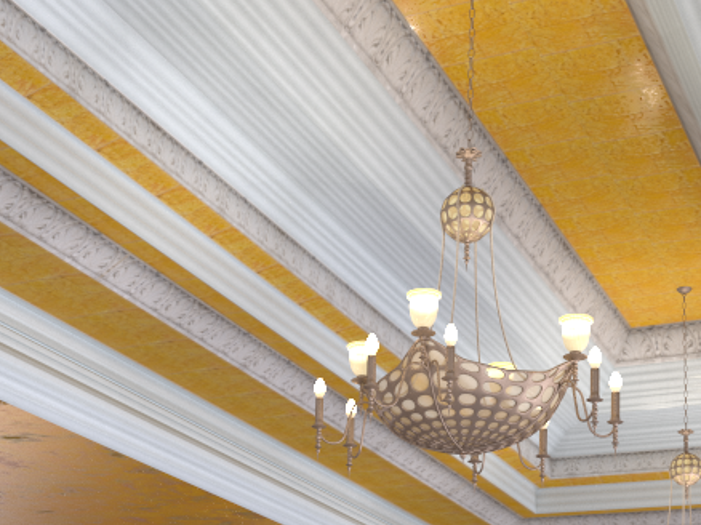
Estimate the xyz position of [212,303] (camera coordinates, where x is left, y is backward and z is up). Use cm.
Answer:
(65, -643, -19)

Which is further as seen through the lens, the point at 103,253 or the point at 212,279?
the point at 212,279

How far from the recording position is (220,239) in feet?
20.5

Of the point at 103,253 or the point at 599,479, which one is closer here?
the point at 103,253

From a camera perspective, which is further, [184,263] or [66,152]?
[184,263]

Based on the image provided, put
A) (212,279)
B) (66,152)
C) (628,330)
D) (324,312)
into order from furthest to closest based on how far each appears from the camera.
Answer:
(628,330)
(324,312)
(212,279)
(66,152)

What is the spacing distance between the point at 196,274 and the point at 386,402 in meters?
1.64

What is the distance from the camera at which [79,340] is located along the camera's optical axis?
6.62 m

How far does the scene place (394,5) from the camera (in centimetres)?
610

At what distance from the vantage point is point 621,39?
6298 millimetres

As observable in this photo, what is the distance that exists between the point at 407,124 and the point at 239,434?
2.32 m

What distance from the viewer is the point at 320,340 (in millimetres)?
7198

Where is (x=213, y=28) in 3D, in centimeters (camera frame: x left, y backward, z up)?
(52, -536, 85)

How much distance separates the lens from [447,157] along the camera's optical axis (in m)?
6.91

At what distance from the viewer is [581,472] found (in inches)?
399

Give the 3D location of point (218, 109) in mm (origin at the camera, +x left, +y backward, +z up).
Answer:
(550, -5852, 612)

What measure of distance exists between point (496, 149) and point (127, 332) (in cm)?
212

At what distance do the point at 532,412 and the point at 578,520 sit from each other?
594 cm

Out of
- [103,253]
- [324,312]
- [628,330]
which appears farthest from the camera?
[628,330]

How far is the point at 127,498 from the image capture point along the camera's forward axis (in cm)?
738

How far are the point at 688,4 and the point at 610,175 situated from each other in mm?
2372

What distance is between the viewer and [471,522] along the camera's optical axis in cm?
1024

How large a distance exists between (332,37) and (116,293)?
142 centimetres
